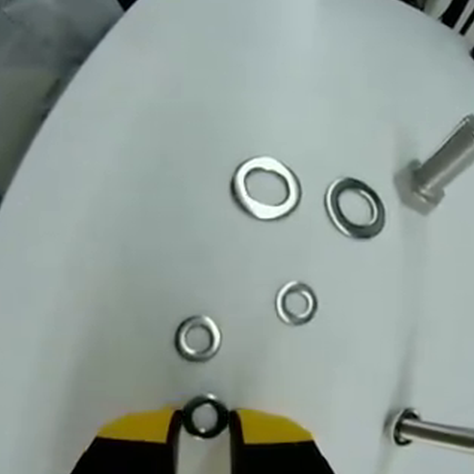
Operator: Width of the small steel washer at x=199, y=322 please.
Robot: 1.9 centimeters
